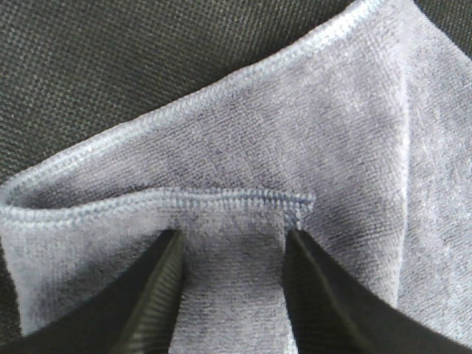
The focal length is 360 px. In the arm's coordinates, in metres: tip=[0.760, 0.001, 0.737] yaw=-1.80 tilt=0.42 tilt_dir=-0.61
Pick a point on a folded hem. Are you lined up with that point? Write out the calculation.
Folded hem: at (221, 198)
Going straight down, the gripper lands at: (231, 253)
Offset right in the image ≈ -0.004 m
Offset up in the image ≈ 0.019 m
Image right, in the arm's axes = (cos(yaw), sin(yaw)) = (cos(-1.80), sin(-1.80)) = (-0.227, -0.974)
Image up, in the arm's axes = (-sin(yaw), cos(yaw)) = (0.974, -0.227)
Move = offset right × image right + offset up × image up = -0.004 × (-0.227, -0.974) + 0.019 × (0.974, -0.227) = (0.019, 0.000) m
New position = tip + move = (0.760, 0.001) + (0.019, 0.000) = (0.779, 0.001) m
Length of the move = √(0.019² + 0.000²) = 0.019 m
Lined up (within 0.02 m)? 0.019 < 0.02, so yes
